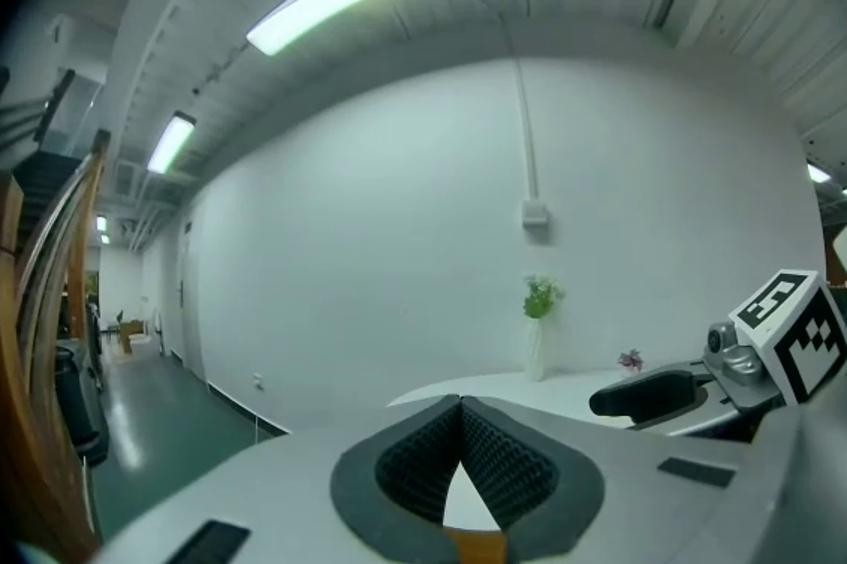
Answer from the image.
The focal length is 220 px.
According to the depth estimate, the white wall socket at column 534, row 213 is 758 millimetres from the camera.
